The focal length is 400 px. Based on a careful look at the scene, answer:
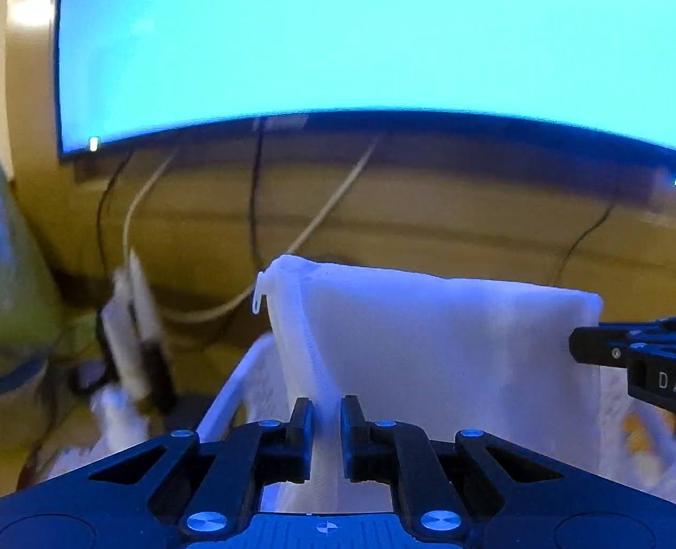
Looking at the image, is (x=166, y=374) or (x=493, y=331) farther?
(x=166, y=374)

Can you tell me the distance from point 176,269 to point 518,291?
51.6 centimetres

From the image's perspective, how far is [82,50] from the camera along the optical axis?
1.450ft

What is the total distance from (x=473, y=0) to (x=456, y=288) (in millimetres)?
269

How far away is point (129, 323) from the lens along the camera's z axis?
0.44 m

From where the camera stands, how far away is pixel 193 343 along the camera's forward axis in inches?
22.86

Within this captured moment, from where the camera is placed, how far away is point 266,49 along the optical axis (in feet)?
1.16

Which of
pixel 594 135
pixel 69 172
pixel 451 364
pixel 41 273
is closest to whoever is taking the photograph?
pixel 451 364

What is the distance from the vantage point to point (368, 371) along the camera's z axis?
16.9 centimetres

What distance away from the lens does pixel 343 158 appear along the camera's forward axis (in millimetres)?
425

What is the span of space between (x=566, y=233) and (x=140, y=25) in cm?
56.0

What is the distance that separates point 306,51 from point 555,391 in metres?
0.35

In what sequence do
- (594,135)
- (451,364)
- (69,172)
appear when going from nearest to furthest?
(451,364) → (594,135) → (69,172)

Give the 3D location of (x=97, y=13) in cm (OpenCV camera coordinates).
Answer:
(-34.5, -39.9, 41.0)

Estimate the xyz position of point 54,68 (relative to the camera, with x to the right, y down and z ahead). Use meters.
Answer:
(-0.467, -0.363, 0.473)

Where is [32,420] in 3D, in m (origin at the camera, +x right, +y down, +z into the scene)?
(-0.379, 0.172, 0.359)

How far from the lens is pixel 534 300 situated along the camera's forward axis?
182 millimetres

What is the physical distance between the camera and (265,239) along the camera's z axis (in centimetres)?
49.2

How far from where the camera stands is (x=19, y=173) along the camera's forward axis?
694 millimetres

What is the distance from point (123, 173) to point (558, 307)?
62.2cm

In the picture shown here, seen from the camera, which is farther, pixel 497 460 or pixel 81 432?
pixel 81 432

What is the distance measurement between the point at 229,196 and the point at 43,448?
0.42 meters

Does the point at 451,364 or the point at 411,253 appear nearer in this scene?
the point at 451,364
